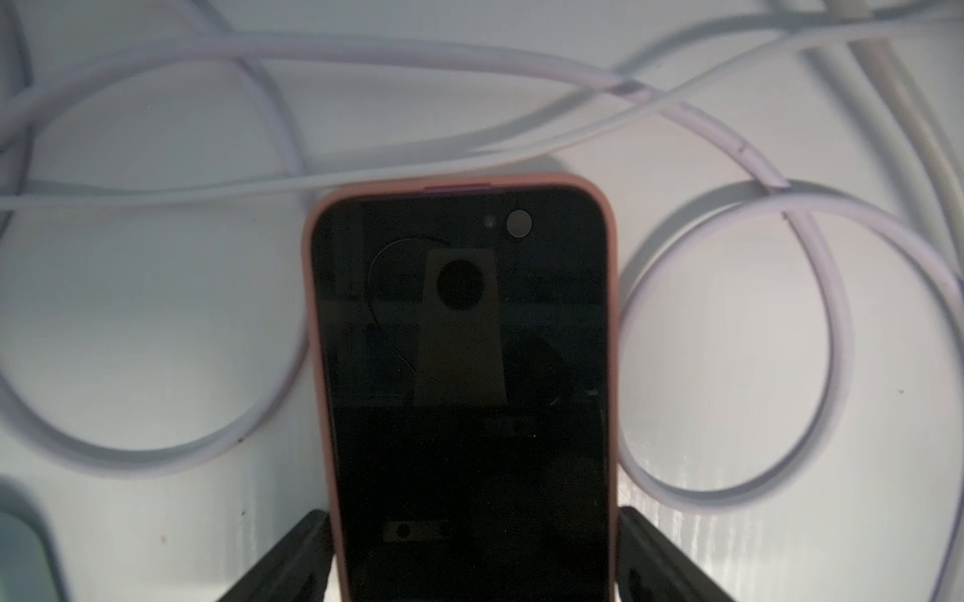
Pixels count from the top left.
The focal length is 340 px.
- Please say distance from gripper finger tip until the phone. [inches]
- 1.7 in
